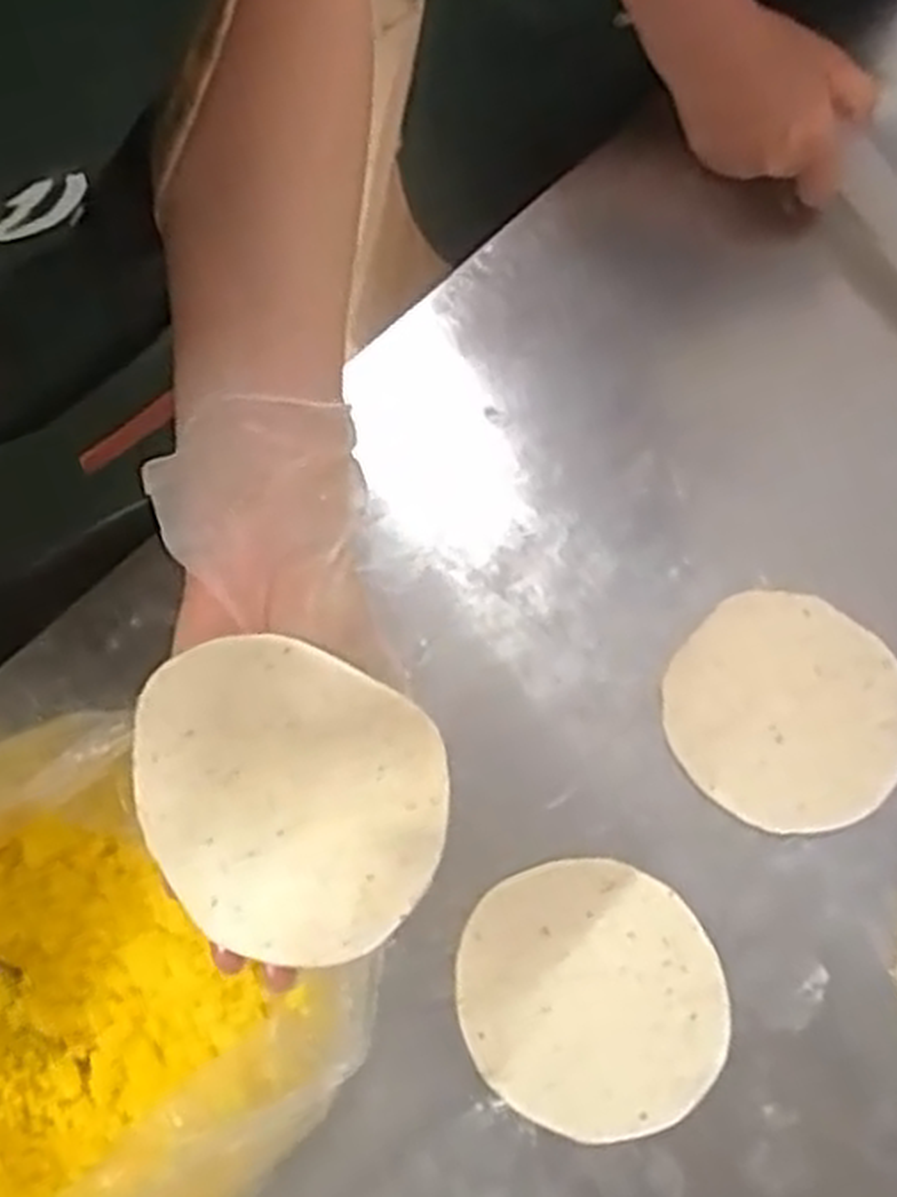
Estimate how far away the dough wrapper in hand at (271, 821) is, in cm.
40.9
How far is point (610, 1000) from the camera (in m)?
0.53
